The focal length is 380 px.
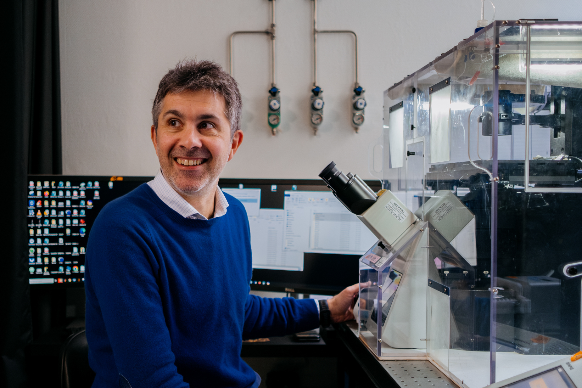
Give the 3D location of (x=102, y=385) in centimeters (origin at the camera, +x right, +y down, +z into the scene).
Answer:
(-47, 48, 94)

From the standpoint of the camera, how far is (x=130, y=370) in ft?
2.68

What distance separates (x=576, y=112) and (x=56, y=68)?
1978 mm

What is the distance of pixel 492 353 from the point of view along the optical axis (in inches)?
30.7

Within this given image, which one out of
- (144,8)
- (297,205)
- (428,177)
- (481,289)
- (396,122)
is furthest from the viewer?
(144,8)

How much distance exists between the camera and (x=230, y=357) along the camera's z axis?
1.07m

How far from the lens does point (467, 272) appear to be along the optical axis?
86 centimetres

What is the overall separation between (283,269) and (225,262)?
483mm

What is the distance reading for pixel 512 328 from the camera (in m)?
0.80

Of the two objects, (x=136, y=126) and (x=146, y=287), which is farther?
(x=136, y=126)

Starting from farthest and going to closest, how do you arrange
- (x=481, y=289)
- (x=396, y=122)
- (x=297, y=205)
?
(x=297, y=205), (x=396, y=122), (x=481, y=289)

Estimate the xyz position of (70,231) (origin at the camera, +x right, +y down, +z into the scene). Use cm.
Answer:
(-89, 15, 154)

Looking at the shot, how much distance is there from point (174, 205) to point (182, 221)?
5 cm

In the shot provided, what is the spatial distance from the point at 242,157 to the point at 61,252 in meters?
0.87

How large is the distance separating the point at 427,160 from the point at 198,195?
64cm

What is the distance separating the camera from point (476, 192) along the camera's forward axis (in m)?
0.82

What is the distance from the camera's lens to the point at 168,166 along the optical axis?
1.05 meters

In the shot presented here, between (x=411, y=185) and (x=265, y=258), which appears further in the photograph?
(x=265, y=258)

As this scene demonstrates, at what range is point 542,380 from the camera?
65cm

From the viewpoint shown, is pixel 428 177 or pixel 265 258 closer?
pixel 428 177

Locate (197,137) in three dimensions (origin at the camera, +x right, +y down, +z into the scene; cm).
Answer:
(-25, -15, 103)

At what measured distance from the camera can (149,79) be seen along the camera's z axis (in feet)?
6.11

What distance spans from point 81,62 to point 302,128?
3.68 ft
